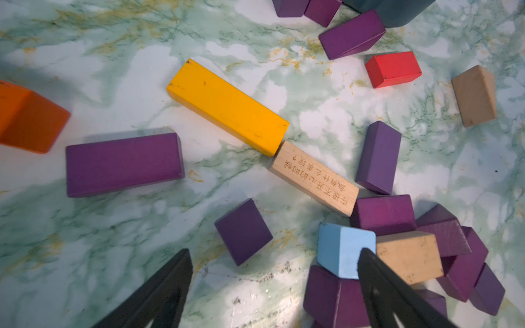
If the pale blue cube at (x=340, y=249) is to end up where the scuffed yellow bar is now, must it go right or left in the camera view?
left
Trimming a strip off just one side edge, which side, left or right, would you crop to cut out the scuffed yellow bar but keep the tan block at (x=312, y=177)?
left
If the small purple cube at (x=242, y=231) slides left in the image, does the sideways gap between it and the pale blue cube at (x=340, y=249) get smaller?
no
